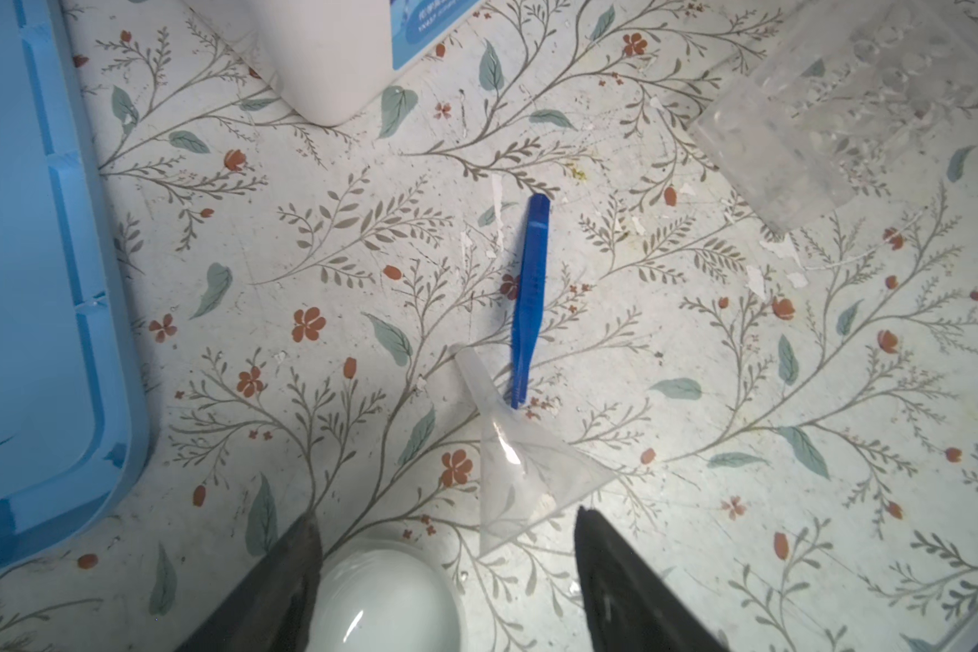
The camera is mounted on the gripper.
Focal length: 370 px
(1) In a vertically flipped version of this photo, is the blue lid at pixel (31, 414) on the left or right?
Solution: left
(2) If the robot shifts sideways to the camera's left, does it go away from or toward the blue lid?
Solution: toward
